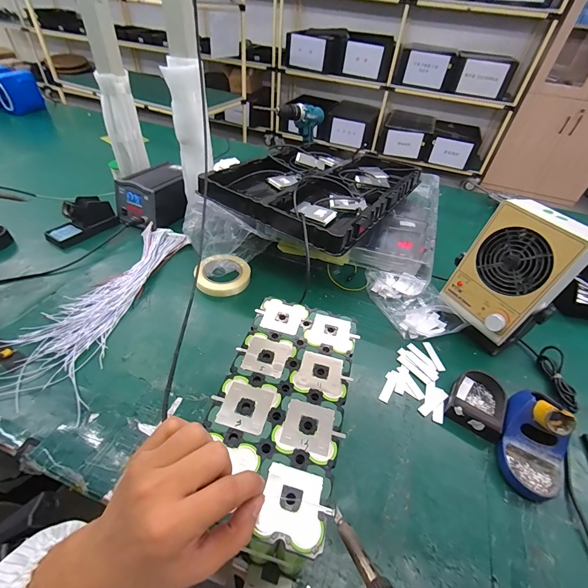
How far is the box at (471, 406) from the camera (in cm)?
51.3
